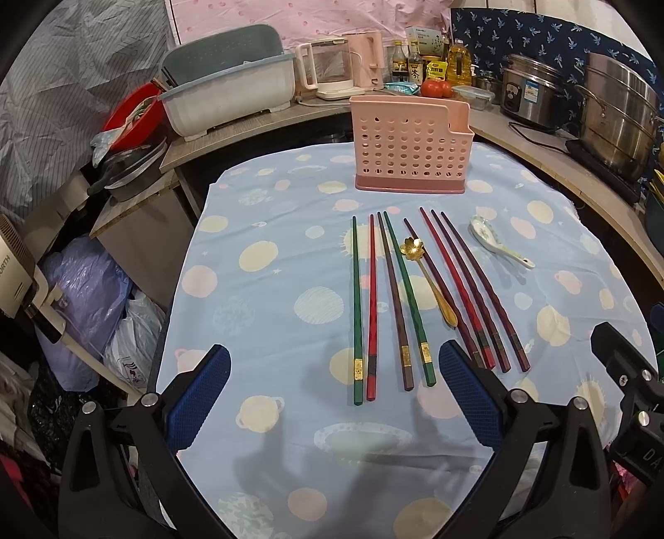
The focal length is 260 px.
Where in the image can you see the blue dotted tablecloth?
[257, 315]

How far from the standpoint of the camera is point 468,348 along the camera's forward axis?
0.203 meters

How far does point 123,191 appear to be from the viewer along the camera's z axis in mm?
571

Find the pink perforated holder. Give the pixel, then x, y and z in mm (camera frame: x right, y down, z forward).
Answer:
(409, 145), at (110, -178, 326)

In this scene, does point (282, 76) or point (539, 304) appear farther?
point (282, 76)

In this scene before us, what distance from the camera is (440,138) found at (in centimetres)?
31.0

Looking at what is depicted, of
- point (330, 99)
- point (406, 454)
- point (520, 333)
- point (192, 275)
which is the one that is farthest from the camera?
point (330, 99)

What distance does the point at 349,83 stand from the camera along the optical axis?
684mm

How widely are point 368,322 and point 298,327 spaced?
0.067 meters

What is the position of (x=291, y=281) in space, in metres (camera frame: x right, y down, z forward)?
(-0.046, 0.013, 0.280)

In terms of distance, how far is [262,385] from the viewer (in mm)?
203

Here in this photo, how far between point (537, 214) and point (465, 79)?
2.737ft

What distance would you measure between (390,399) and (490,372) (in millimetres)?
127

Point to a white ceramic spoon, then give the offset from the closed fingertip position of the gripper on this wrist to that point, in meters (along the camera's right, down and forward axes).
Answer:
(496,243), offset (0.215, -0.069, 0.154)

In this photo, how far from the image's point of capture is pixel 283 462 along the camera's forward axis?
0.156 meters

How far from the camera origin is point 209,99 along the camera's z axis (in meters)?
0.519

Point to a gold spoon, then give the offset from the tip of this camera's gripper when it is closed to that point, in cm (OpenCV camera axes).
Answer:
[432, 282], offset (10.7, -2.1, 13.0)

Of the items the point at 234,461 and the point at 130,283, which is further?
the point at 130,283

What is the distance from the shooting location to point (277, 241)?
329mm

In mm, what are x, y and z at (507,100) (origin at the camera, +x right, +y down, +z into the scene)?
(609, -588, 583)

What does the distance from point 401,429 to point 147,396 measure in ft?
0.579
